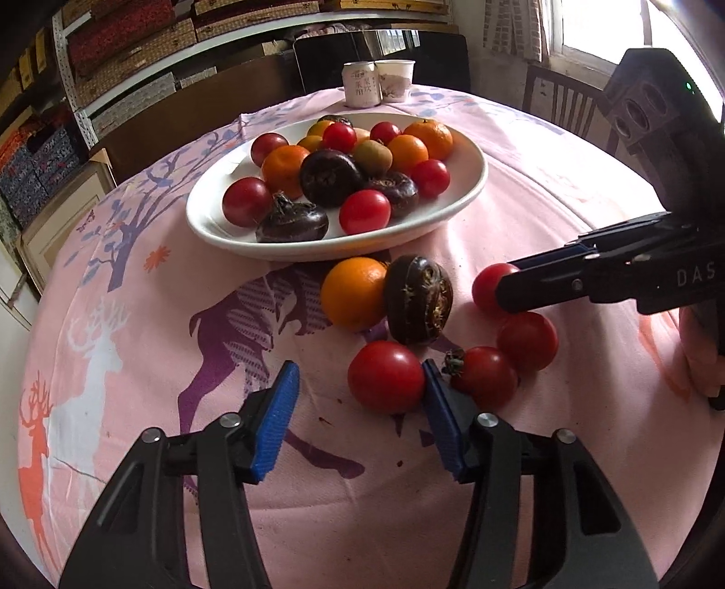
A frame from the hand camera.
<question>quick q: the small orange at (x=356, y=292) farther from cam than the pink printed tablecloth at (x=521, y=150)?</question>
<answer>Nope.</answer>
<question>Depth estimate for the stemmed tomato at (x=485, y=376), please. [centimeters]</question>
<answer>10.0 centimeters.</answer>
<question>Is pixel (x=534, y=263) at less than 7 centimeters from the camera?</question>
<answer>Nope.</answer>
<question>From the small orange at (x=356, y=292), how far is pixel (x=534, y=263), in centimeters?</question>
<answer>9.9 centimeters.</answer>
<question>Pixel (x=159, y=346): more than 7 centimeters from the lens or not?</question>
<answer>Yep.</answer>
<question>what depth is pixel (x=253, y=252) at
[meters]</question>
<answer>0.139 meters.</answer>
